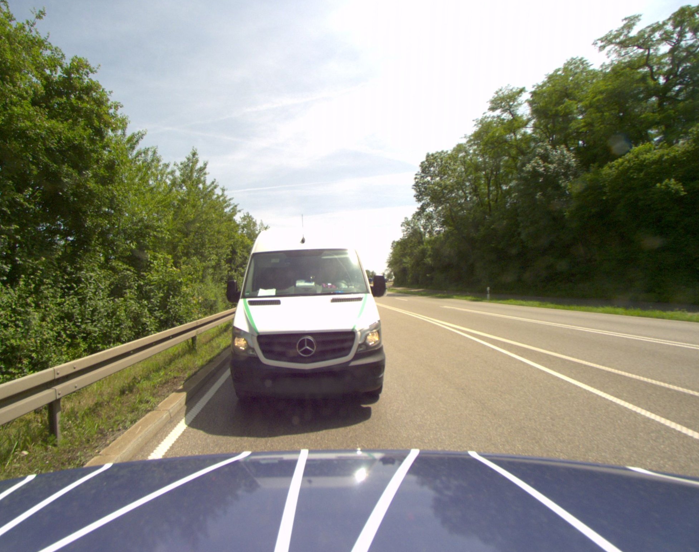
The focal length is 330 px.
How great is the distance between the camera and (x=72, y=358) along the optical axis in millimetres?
5843

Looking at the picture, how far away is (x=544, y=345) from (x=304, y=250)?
22.4 ft

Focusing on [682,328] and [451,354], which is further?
[682,328]

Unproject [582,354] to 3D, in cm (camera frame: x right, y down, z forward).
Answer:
(486, 169, 771)

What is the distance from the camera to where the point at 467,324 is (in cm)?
1250

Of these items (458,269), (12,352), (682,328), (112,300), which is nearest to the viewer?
(12,352)

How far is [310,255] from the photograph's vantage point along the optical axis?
4.98 meters

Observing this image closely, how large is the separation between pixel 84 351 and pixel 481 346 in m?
8.96

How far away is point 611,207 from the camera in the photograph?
23038 mm

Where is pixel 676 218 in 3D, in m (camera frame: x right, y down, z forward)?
(16.95, -3.00, 20.04)

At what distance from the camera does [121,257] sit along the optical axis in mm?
8600

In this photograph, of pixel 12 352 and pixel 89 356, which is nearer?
pixel 12 352

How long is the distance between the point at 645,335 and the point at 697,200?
47.6 ft

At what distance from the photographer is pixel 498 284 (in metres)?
37.6

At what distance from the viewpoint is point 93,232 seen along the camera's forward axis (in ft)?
22.1

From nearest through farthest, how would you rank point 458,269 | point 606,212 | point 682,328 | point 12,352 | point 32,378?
1. point 12,352
2. point 32,378
3. point 682,328
4. point 606,212
5. point 458,269

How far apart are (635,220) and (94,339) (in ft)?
91.8

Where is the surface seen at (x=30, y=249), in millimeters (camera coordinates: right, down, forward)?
(-6124, -522, 5480)

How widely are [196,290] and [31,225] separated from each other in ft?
19.3

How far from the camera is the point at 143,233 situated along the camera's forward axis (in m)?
9.96

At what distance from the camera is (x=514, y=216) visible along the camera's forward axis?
3625 cm

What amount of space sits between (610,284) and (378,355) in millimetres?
27841
